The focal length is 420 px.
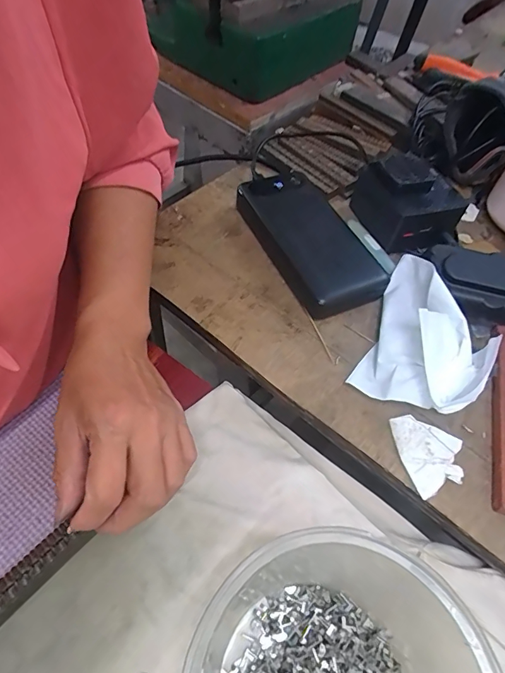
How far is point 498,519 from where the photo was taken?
266mm

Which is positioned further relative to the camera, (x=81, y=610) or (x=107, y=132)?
(x=107, y=132)

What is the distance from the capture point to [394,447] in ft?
0.941

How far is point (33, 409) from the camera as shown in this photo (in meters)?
0.308

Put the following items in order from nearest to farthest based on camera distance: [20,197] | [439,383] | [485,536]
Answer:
1. [20,197]
2. [485,536]
3. [439,383]

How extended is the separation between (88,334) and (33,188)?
101 mm

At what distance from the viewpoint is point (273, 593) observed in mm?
260

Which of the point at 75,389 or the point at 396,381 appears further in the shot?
the point at 396,381

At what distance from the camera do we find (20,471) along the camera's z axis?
0.937 ft

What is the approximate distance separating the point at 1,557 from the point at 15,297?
165 mm

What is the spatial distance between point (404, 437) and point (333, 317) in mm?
109

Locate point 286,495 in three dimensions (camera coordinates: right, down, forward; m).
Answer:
(0.023, 0.107, 0.283)

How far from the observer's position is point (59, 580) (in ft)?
0.819

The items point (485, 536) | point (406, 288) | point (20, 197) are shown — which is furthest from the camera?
point (406, 288)

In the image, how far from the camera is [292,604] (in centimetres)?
25.5

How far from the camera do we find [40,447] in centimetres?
29.5

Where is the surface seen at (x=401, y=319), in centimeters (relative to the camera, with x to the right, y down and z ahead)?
(11.8, -1.4, 33.2)

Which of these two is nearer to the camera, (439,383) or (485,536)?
(485,536)

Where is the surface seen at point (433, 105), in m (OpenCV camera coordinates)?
(0.210, -0.268, 0.488)

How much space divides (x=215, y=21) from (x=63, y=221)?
465mm

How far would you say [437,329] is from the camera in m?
0.302

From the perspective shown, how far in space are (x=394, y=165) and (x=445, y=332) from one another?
162 mm

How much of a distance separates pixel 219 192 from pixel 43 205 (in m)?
0.241
